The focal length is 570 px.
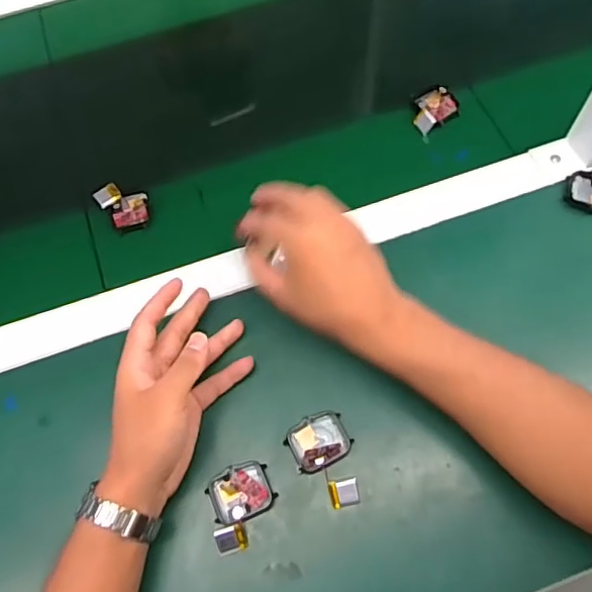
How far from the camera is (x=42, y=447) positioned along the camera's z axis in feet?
1.49

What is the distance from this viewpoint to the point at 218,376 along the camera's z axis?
45.7 centimetres

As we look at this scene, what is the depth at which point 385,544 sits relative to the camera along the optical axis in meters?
0.42

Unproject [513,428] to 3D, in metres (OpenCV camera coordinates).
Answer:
(0.148, 0.090, 0.388)

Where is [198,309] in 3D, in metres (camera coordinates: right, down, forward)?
(-0.080, 0.011, 0.471)

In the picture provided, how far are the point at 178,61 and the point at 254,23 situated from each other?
0.538 ft

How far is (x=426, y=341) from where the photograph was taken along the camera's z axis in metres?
0.40

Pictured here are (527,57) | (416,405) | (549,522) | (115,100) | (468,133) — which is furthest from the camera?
(115,100)

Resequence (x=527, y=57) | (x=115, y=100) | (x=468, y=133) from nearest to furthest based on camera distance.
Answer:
(x=468, y=133), (x=527, y=57), (x=115, y=100)

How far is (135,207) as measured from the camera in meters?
0.53

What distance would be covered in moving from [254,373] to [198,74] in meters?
0.85

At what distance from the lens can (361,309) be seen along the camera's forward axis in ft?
1.33

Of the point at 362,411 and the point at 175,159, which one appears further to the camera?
the point at 175,159

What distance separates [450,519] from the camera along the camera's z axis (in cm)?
41.7

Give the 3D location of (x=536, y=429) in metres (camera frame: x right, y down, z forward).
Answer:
(0.160, 0.089, 0.381)

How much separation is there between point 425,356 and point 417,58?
0.62 meters

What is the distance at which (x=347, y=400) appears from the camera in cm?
45.9

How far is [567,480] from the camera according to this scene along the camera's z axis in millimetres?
371

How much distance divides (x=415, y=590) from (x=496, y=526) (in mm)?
73

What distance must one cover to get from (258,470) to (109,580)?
123 millimetres

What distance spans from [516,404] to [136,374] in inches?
10.37

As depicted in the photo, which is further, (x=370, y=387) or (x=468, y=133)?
(x=468, y=133)
